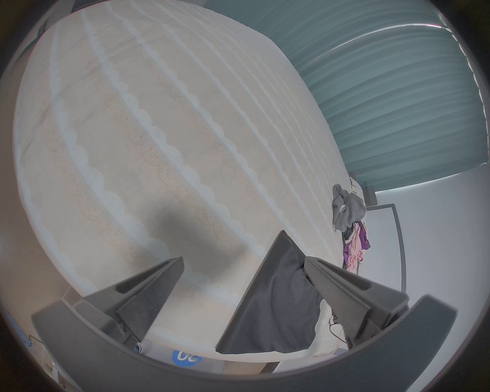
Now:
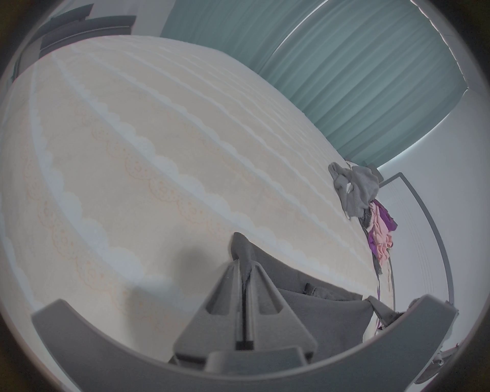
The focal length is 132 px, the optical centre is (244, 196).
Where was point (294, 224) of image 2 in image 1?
[304, 227]
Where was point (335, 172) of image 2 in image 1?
[337, 192]
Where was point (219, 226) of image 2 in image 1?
[280, 224]
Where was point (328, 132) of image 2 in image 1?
[343, 146]
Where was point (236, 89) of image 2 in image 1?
[288, 110]
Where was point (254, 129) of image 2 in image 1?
[297, 158]
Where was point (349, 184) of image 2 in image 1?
[343, 206]
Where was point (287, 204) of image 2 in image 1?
[304, 216]
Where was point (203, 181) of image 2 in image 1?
[276, 200]
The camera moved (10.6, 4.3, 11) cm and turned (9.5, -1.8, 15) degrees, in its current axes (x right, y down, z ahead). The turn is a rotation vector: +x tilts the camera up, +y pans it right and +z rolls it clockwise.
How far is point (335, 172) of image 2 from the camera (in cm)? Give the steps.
In image 1: (337, 192)
Lens distortion: too large to triangulate
Estimated depth: about 40.1 cm
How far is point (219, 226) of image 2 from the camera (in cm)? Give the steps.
In image 1: (280, 224)
Lens distortion: small
With the camera's turn undone = (280, 224) rotated by (-9.5, 1.8, -15) degrees = (296, 236)
Shift in x = 296 - 219 = 77 px
Pixels from centre = 296 - 244 = 52 px
Depth = (focal length * move right - pixels from centre * move ahead) / shift = (132 * 10.6 - 52 * 11) / 77 = (1399.2 - 572) / 77 = 827.2 / 77 = 10.7 cm
